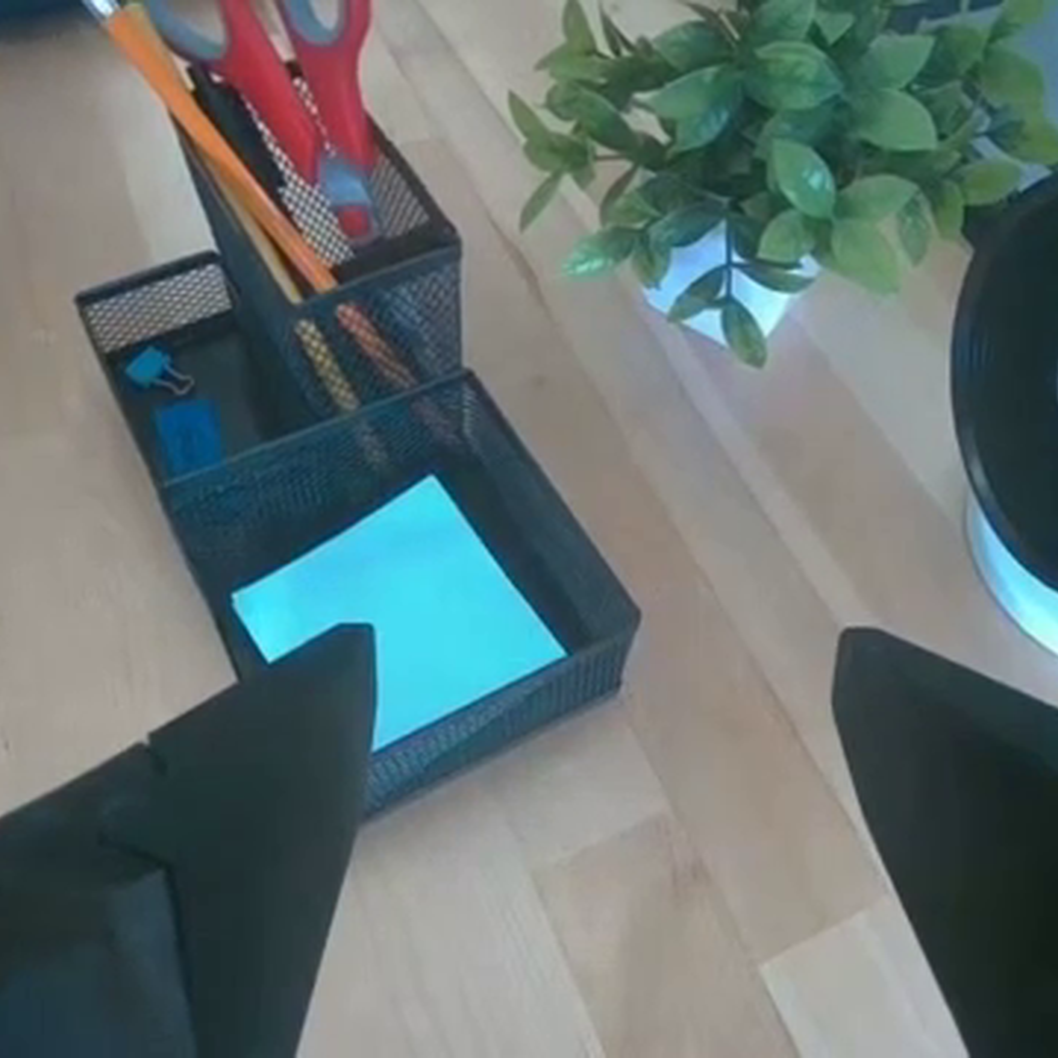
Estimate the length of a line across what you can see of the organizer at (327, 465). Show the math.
True size ~ 11.3 cm
Edges: (193, 571), (500, 418)
Size in the image = sqrt((500 - 193)**2 + (571 - 418)**2) = 343 px
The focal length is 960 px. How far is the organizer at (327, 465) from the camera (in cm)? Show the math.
Distance from the camera = focal length * true size / size in the image = 960 * 11.3 / 343 = 31.6 cm
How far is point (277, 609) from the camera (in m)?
0.298
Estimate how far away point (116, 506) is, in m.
0.331
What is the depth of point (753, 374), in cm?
37.6
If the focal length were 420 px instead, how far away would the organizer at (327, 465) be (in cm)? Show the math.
Distance from the camera = focal length * true size / size in the image = 420 * 11.3 / 343 = 13.8 cm
